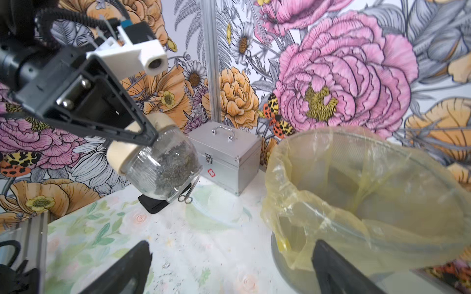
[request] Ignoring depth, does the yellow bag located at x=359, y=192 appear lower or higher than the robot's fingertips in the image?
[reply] The yellow bag located at x=359, y=192 is higher in the image.
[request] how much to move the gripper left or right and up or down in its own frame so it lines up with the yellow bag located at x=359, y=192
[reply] The in-plane displacement from the gripper axis to the yellow bag located at x=359, y=192 amounts to 27.6 cm right and 14.2 cm down.
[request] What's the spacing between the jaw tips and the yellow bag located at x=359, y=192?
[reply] The straight-line distance between the gripper tips and the yellow bag is 38.4 cm.
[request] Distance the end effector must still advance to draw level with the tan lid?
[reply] Ignoring sideways offset, the tan lid is ahead of the fingertips along the gripper's pointing direction by 9.6 cm.
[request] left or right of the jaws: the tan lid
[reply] The tan lid lies to the gripper's left.
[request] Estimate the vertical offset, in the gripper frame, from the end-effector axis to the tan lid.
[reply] The tool-frame vertical offset from the gripper line to the tan lid comes out to 1.1 cm up.
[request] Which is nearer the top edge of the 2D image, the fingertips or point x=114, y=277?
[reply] The fingertips are nearer the top of the 2D image than point x=114, y=277.
